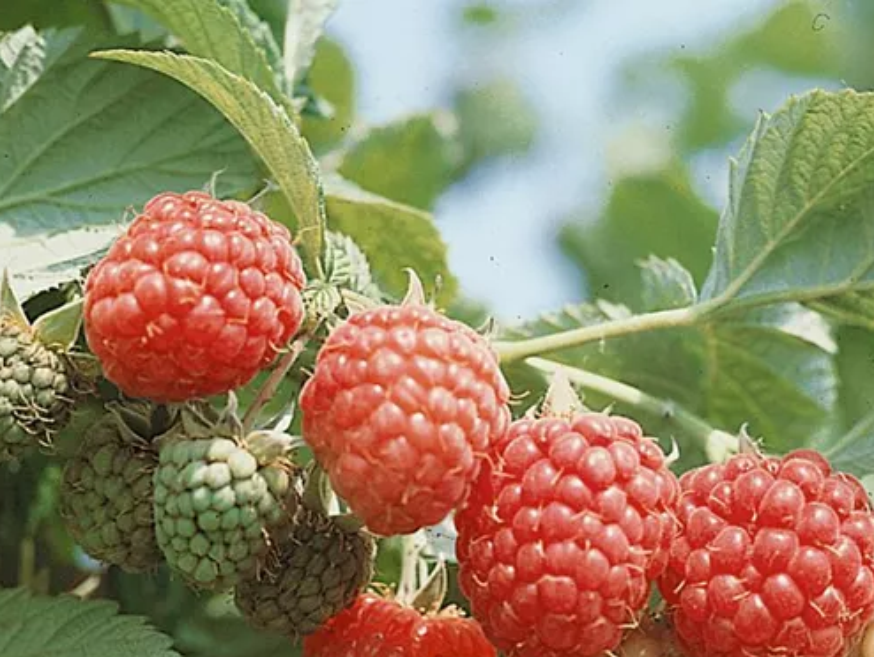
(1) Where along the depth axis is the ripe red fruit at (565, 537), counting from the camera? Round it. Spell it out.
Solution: Twenty-four centimetres
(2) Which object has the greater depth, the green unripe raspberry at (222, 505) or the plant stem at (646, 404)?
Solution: The plant stem
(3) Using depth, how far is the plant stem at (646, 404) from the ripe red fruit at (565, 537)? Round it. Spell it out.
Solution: Four centimetres
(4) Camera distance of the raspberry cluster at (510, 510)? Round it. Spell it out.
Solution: Twenty-four centimetres
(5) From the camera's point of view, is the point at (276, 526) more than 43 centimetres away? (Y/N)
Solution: N
